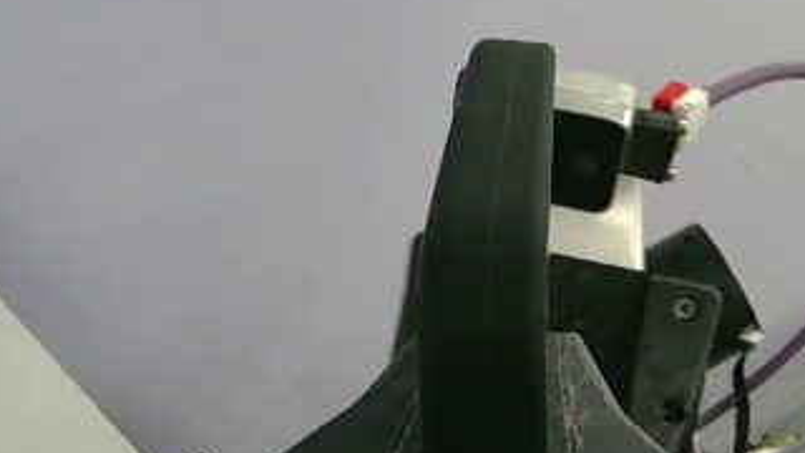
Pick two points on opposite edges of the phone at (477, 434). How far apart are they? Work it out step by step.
True size ≈ 1.1 cm
Opposite edges: (423, 434), (544, 434)
Size in pixels = 544 − 423 = 121 px
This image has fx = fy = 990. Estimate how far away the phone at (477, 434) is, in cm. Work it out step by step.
Distance = focal length × true size / size in pixels = 990 × 1.1 / 121 = 9.0 cm
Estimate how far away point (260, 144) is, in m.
0.809
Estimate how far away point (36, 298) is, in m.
0.813
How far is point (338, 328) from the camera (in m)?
0.859
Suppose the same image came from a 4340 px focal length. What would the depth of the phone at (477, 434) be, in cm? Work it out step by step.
Distance = focal length × true size / size in pixels = 4340 × 1.1 / 121 = 39.5 cm
